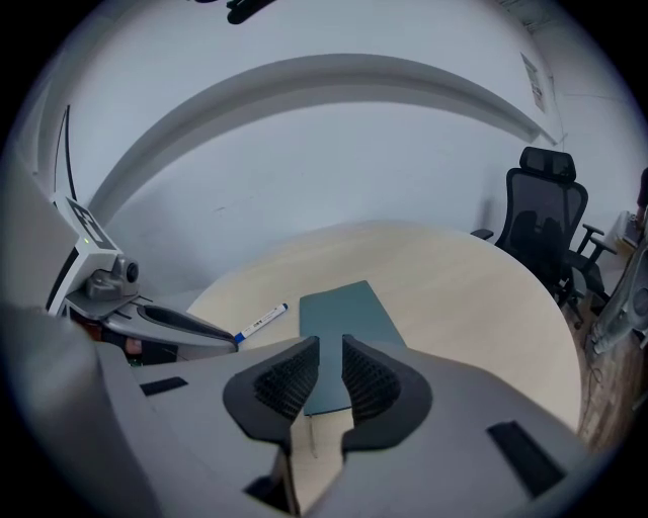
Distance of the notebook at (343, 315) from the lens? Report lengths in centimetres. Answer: That's 28 cm.
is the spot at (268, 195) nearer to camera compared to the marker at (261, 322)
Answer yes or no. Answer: no
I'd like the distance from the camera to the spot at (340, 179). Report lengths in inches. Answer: That's 28 in.
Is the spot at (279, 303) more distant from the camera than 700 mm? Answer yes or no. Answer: no
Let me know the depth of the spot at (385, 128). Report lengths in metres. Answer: I'd estimate 0.60 m.
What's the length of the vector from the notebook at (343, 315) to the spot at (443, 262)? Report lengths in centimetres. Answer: ~31 cm
